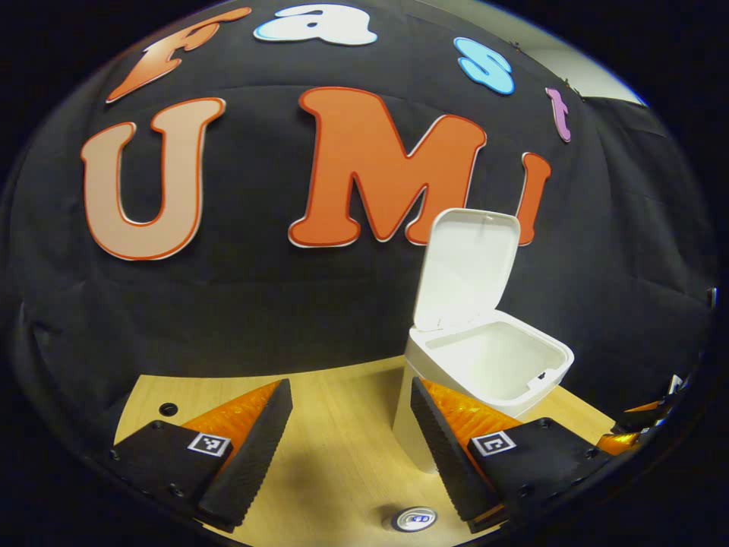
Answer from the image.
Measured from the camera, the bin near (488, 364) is 386 mm away.
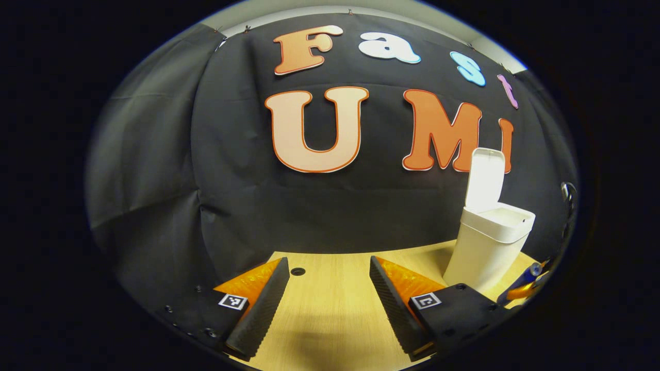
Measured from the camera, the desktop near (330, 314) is 316 mm away.
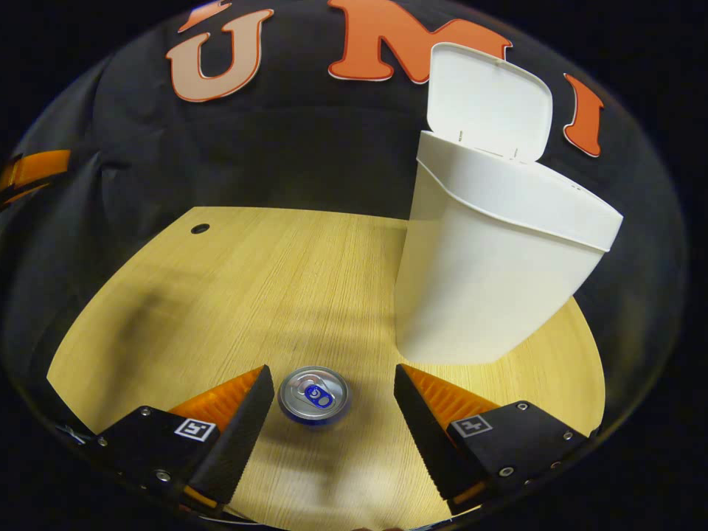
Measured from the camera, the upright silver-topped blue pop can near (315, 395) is 153 mm away.
